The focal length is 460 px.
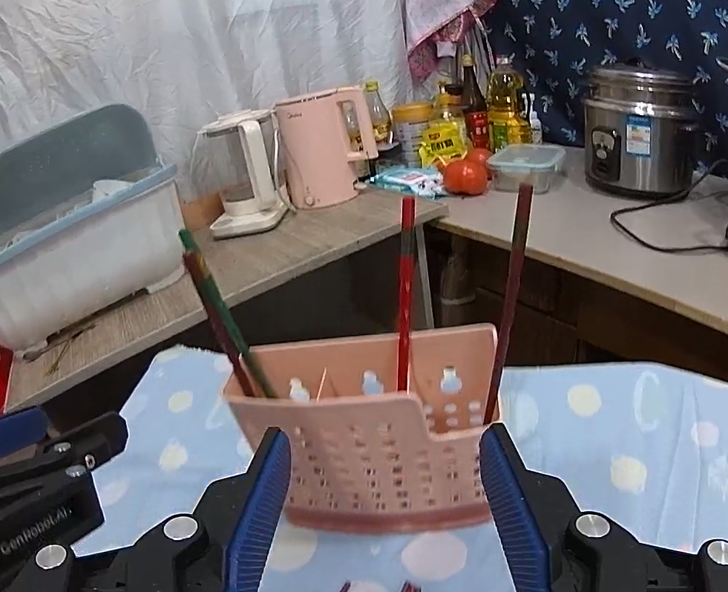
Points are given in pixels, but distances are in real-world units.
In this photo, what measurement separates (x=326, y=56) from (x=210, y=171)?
0.401 metres

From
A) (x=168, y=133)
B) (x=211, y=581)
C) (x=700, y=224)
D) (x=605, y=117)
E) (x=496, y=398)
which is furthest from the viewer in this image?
(x=168, y=133)

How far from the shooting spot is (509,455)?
0.097 metres

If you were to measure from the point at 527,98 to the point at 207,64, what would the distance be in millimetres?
739

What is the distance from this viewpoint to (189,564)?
0.067m

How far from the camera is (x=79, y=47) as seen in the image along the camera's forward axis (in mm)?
675

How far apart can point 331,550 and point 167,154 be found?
2.779ft

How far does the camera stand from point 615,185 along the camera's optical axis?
796 millimetres

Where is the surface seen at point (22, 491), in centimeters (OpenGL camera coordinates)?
(-9.9, -5.3, -9.6)

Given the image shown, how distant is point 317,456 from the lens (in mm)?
303

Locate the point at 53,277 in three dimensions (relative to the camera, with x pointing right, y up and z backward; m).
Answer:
(-0.464, 0.035, -0.573)

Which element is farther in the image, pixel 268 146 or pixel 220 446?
pixel 268 146

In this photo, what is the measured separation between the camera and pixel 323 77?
104.1 centimetres

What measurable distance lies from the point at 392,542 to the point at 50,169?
31.73 inches

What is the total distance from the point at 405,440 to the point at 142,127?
0.704 m

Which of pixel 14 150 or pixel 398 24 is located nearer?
pixel 14 150

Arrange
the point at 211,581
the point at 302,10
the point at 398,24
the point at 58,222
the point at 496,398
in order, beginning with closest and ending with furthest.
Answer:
the point at 211,581 → the point at 496,398 → the point at 58,222 → the point at 302,10 → the point at 398,24

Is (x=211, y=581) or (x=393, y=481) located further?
(x=393, y=481)

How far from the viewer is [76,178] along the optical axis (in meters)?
0.721

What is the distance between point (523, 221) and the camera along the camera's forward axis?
0.260m

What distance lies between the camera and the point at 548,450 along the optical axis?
364 mm

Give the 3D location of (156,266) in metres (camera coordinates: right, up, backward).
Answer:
(-0.331, 0.051, -0.681)

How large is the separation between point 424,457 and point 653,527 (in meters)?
0.195
